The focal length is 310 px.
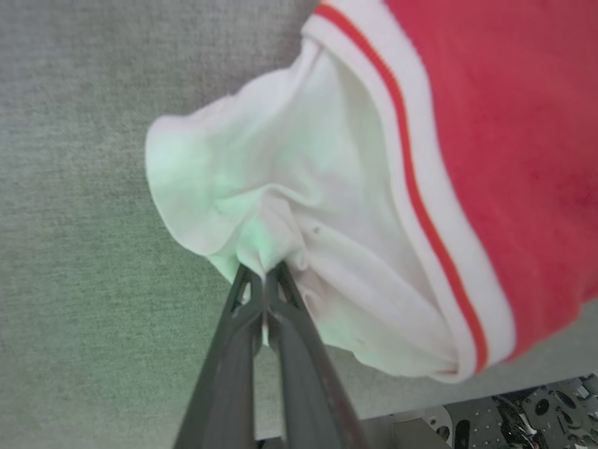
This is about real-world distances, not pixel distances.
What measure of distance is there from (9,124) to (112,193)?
1.43 inches

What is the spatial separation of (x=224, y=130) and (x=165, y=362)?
90mm

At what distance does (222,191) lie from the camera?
94 millimetres

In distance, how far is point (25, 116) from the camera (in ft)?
0.269

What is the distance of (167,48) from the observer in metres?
0.088

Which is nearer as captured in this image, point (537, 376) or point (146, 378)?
point (146, 378)

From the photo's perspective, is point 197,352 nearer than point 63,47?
No

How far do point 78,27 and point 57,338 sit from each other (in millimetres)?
103

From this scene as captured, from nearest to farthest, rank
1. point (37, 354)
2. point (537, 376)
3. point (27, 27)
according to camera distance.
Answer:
1. point (27, 27)
2. point (37, 354)
3. point (537, 376)

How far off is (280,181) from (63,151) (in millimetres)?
69

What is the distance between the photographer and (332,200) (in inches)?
4.04

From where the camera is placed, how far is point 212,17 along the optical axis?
9.0 cm

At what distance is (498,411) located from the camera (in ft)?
1.550

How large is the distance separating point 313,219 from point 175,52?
69 millimetres

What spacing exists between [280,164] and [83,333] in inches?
3.63

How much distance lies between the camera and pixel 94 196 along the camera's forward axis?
9.2cm

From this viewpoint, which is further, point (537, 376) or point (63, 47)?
point (537, 376)

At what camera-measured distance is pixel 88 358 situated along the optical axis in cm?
10.5

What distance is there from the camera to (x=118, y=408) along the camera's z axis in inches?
4.58

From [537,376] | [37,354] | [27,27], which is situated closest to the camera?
[27,27]

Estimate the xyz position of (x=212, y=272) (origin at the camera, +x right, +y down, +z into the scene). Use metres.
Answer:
(-0.031, 0.017, 0.107)

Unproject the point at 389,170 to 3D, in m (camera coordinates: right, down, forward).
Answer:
(0.028, -0.017, 0.099)

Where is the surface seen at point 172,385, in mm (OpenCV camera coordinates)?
(-50, 64, 117)
